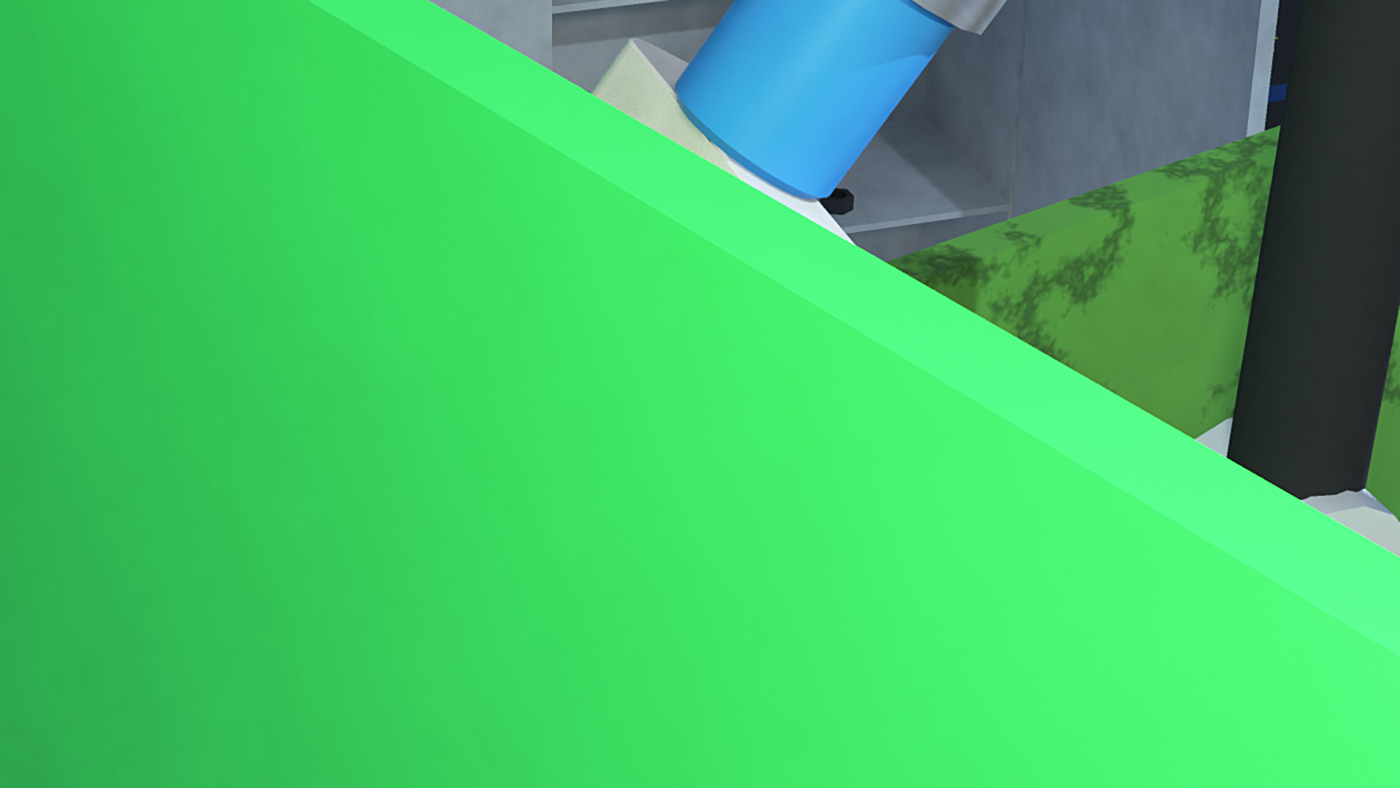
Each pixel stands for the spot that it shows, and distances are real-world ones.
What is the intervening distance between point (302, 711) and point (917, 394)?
0.909ft

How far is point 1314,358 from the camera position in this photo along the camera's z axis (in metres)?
1.201

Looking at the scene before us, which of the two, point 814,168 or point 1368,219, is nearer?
point 814,168

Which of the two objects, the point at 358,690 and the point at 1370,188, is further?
the point at 1370,188

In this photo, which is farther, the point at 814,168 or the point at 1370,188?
the point at 1370,188

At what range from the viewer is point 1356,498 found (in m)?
1.228

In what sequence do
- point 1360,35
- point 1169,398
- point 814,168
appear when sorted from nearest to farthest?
1. point 814,168
2. point 1360,35
3. point 1169,398

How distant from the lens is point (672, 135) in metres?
0.893

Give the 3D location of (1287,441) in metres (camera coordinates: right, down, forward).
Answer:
(0.223, 0.018, 1.220)

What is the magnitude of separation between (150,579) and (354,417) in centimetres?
14.0

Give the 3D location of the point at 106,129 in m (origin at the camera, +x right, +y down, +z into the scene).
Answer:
(-0.140, -0.062, 0.757)

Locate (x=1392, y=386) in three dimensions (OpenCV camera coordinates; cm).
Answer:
(32.3, -0.4, 150.3)

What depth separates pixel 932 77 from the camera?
2.982m

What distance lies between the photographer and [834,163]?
2.893 feet

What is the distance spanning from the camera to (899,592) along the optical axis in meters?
0.551

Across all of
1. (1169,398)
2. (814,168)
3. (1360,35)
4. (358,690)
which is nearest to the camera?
(358,690)

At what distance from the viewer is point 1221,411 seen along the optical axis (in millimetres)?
1428

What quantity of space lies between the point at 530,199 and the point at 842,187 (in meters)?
2.279

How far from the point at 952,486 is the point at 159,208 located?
279mm

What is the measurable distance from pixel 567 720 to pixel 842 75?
26.4 centimetres

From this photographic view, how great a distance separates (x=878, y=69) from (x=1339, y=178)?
35.1 centimetres

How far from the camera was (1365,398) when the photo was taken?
3.985ft

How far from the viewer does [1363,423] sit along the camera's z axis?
122.1cm
